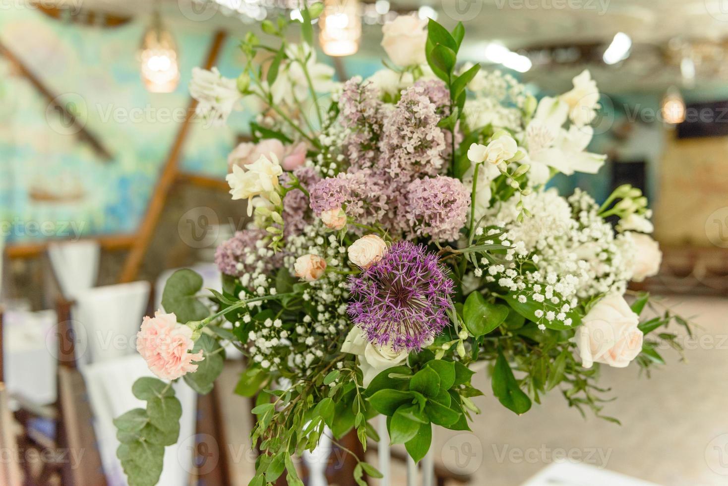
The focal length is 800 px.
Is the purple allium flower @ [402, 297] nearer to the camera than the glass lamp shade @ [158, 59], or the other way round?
That would be the purple allium flower.
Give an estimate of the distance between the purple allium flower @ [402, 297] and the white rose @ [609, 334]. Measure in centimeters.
Straight line: 19.7 cm.
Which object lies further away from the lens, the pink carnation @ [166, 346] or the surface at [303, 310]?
It's the surface at [303, 310].
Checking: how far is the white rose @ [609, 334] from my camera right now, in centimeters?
Estimated at 70.2 cm.
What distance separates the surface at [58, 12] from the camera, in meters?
Looks like 3.371 m.
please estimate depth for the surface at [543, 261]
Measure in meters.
I'd estimate 0.743 m.
